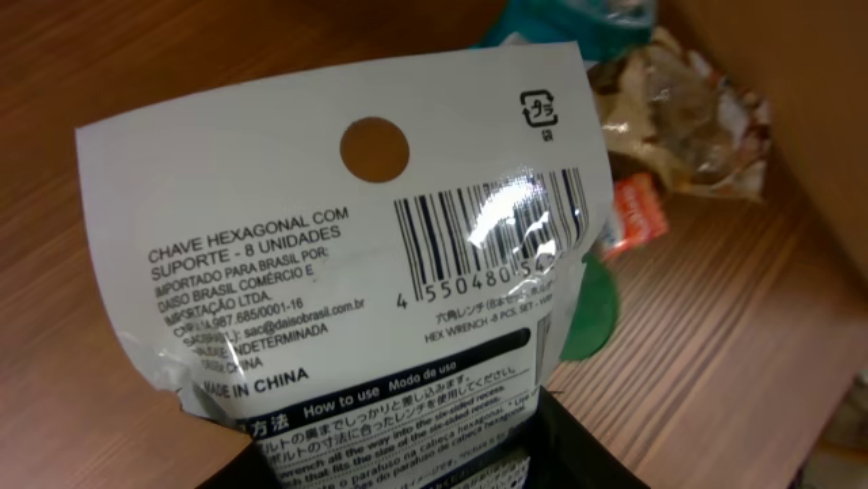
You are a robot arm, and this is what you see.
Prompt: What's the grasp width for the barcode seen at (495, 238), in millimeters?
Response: 13 mm or so.

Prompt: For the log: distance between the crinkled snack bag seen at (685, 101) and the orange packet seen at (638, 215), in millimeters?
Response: Estimated: 121 mm.

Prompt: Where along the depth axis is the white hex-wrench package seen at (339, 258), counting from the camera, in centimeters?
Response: Somewhere near 6.2 cm.

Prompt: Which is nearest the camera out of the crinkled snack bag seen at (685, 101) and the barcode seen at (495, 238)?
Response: That's the barcode.

